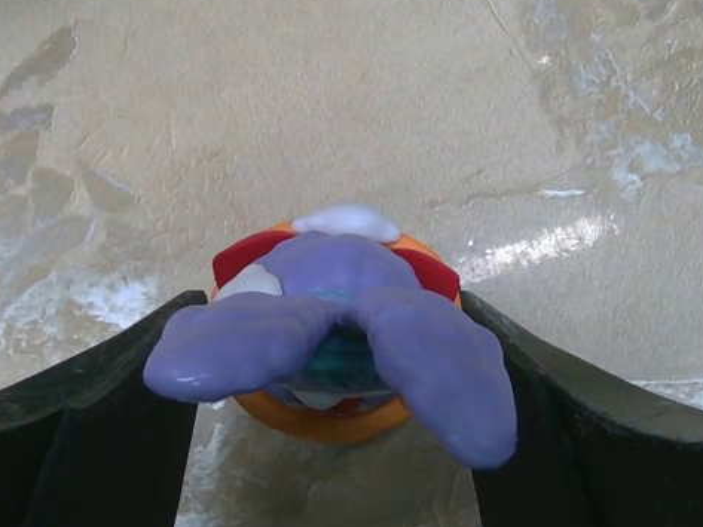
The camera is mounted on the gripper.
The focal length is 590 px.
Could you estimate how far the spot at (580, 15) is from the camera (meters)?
0.181 meters.

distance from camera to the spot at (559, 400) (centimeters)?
8.3 centimeters.

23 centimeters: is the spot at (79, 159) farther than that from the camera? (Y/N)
N.

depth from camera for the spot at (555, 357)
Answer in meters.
0.102 meters.

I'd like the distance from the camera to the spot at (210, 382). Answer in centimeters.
7.3 centimeters.

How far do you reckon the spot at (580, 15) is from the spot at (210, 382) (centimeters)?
16.7 centimeters.

